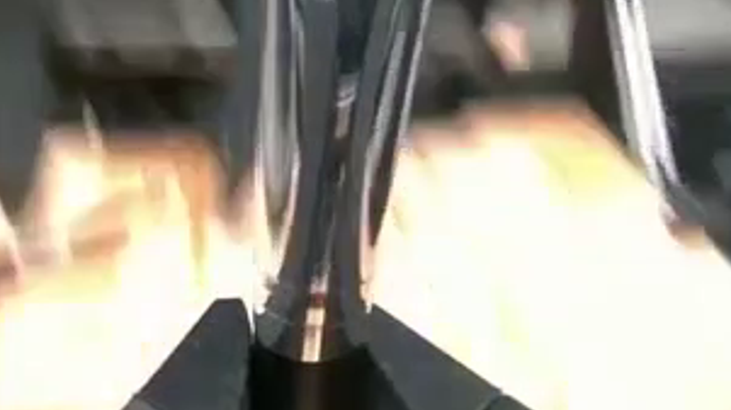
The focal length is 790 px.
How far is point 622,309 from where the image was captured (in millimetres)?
499

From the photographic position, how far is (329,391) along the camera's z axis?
0.291ft

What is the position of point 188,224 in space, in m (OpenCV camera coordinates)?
(-0.126, 0.014, 0.546)

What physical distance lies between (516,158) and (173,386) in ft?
1.924

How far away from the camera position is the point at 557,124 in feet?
2.297

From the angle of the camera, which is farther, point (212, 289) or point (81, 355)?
point (212, 289)

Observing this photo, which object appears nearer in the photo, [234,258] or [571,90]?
[234,258]

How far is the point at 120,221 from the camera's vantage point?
1.783 ft

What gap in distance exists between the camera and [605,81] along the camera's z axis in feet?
2.278

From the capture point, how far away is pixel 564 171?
633 mm

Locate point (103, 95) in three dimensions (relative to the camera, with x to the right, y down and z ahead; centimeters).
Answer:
(-6.8, -2.9, 19.7)

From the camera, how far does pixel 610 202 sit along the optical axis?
0.599 metres

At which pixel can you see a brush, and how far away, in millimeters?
(338, 124), 73 millimeters

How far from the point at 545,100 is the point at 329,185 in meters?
0.680

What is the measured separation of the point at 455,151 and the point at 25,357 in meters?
0.371

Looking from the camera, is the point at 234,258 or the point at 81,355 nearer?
the point at 81,355

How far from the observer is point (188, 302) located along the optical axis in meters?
0.477

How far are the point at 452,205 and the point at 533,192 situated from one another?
0.203ft
